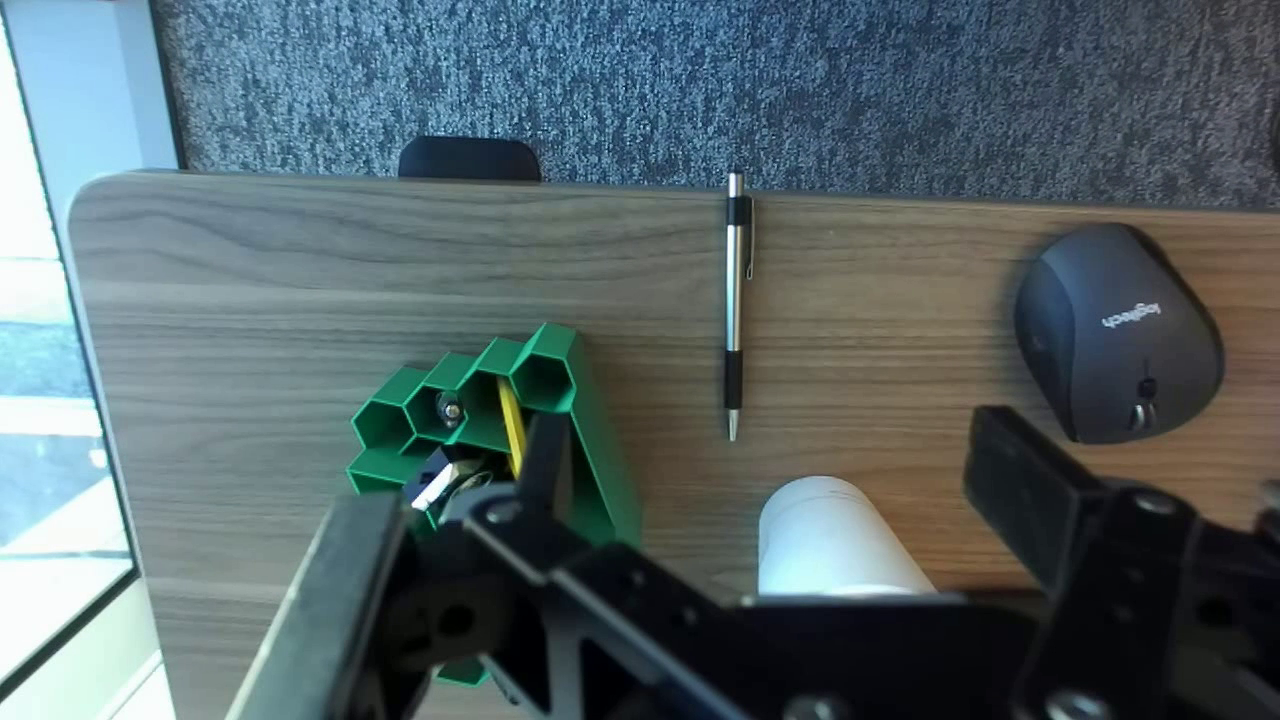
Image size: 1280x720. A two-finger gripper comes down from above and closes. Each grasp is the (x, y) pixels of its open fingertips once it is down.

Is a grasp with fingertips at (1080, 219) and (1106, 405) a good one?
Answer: No

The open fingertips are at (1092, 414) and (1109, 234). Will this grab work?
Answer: No

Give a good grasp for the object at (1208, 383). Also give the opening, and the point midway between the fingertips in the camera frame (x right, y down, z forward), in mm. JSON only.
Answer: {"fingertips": [[1008, 380], [1203, 291]], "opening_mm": 86, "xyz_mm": [204, -10, 322]}

